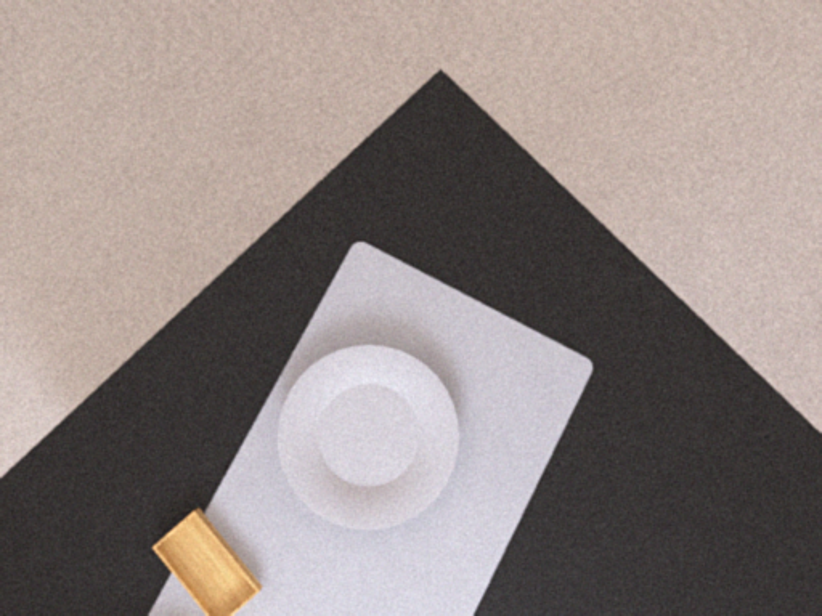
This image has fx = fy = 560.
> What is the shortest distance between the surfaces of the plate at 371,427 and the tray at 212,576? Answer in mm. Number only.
84
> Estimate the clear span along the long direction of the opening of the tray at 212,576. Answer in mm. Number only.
94
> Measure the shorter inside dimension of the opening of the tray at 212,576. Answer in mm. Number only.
47
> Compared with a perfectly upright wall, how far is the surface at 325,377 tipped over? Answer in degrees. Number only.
78
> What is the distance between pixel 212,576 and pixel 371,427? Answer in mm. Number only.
208
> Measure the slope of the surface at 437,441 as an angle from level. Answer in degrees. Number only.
13
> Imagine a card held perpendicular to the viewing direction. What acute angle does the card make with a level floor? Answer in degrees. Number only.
7
